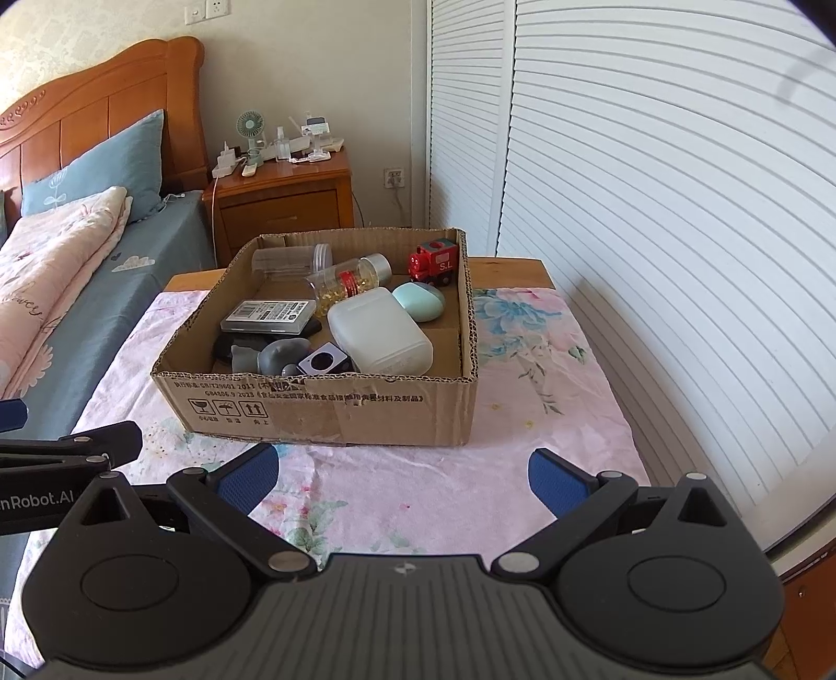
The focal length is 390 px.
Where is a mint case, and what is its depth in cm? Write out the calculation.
Location: (418, 301)
Edges: (407, 282), (438, 318)
Size in the image = √((438 − 407)² + (318 − 282)²) = 48 px
Real size ≈ 5.1 cm
Distance from the camera = focal length × real size ÷ size in the image = 390 × 5.1 ÷ 48 = 41.4 cm
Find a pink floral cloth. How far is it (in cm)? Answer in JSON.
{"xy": [549, 377], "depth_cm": 35.3}
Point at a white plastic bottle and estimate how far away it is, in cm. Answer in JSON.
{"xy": [379, 332], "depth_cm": 32.0}
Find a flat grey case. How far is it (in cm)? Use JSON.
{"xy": [269, 317], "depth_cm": 36.3}
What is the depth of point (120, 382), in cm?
36.3
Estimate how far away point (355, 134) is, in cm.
133.9
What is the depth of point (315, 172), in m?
1.058
